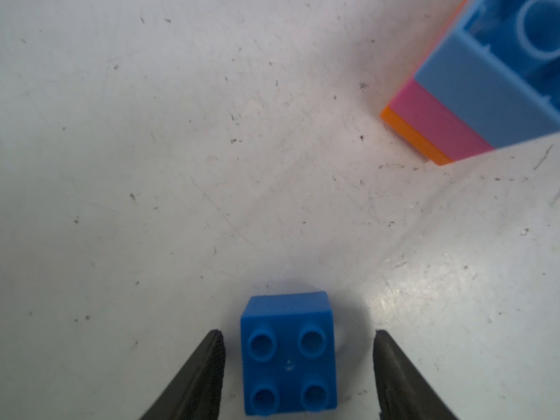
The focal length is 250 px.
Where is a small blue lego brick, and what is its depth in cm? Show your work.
Pixel: (286, 325)
Endpoints: (242, 357), (334, 351)
Span in the image = √((334 - 242)² + (357 - 351)²) = 92 px
True span ≈ 3.0 cm
Depth = focal length × true span / span in the image = 250 × 3.0 / 92 = 8.2 cm
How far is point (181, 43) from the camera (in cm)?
9.4
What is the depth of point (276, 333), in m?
0.078
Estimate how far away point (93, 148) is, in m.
0.093
